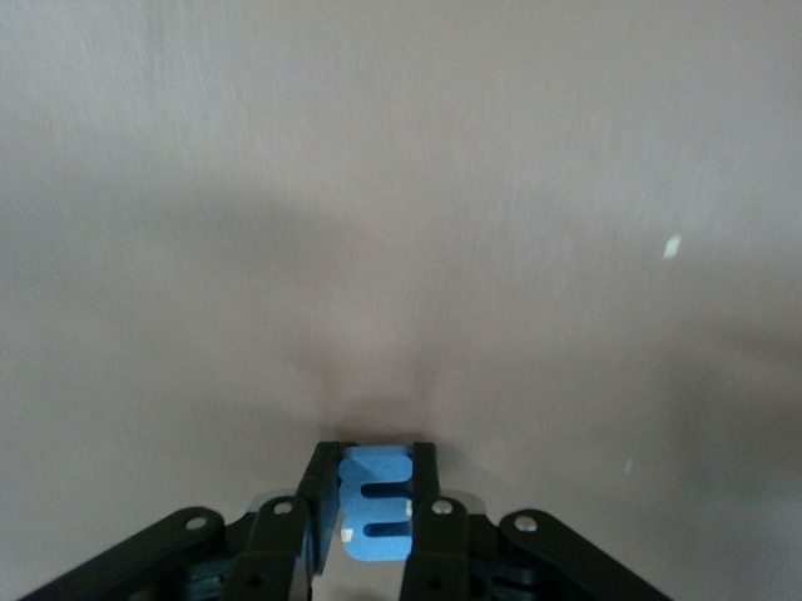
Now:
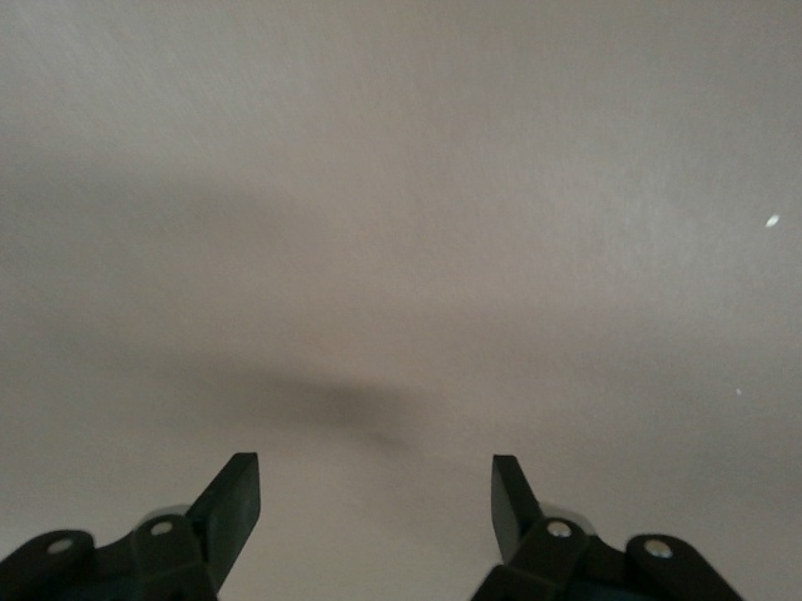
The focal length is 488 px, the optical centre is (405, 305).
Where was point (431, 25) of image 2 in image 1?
out of view
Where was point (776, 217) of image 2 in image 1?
[678, 236]
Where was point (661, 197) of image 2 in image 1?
[527, 198]
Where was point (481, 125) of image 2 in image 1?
[291, 86]
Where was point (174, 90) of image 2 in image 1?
out of view
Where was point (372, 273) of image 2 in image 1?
[142, 266]
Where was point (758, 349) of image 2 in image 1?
[656, 410]
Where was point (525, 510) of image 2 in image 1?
on the gripper
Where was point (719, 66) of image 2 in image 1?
[604, 38]
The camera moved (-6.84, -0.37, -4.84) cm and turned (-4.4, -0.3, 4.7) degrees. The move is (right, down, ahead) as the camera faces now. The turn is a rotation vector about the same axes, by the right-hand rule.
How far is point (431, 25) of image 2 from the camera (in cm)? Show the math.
In image 1: out of view, so can't triangulate
Depth ≈ 17.9 cm
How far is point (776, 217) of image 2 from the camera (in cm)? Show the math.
In image 1: (678, 236)
Lens distortion: small
Corrected for the turn = (678, 236) rotated by (4.4, 0.3, -4.7) degrees = (677, 174)
Disparity in x = 677 - 776 = -99 px
Pixels from centre = 677 - 405 = 272 px
Depth = (focal length × move right - pixels from centre × move ahead) / disparity = (488 × (-6.84) - 272 × (-4.84)) / (-99) = (-3337.92 - (-1316.48)) / (-99) = -2021.44 / (-99) = 20.4 cm
